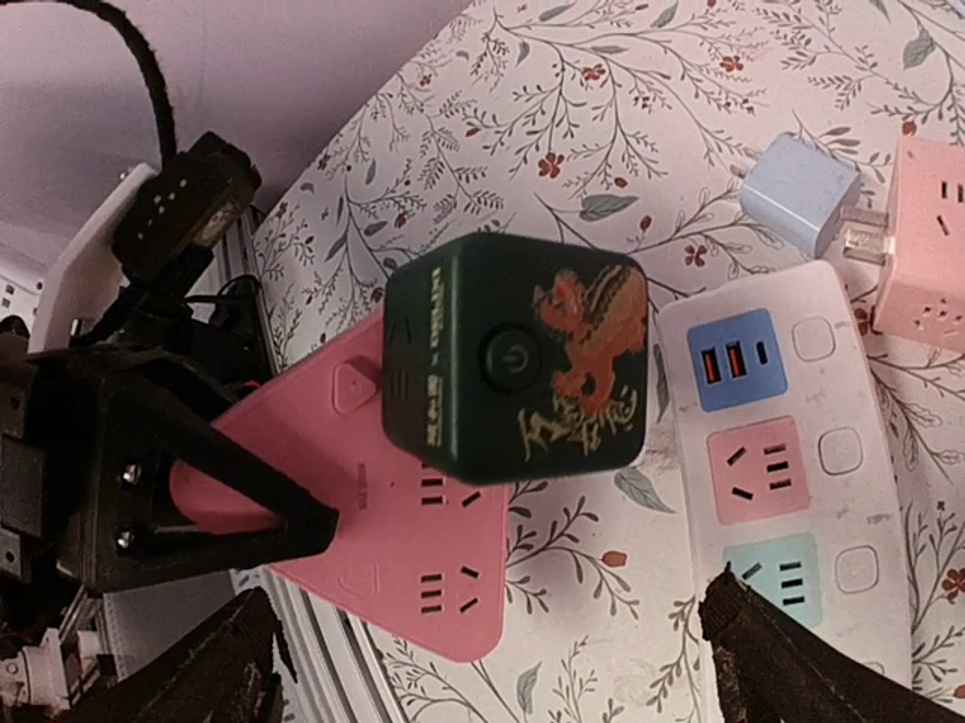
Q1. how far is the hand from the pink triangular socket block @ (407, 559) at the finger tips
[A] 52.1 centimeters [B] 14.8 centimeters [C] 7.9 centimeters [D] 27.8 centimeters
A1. C

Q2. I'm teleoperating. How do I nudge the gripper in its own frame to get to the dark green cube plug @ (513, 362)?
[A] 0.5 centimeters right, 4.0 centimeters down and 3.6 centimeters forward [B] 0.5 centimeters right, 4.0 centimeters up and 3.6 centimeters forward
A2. B

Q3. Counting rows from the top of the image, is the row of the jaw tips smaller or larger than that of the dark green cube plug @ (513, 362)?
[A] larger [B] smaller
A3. A

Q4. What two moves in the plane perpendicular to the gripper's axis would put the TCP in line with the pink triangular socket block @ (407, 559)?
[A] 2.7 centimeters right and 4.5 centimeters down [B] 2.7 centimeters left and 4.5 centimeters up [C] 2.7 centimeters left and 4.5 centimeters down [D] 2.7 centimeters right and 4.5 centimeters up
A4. C

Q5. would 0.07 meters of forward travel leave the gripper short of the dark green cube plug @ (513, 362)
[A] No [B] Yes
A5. A

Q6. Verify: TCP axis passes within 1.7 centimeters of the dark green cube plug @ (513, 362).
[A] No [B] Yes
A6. A

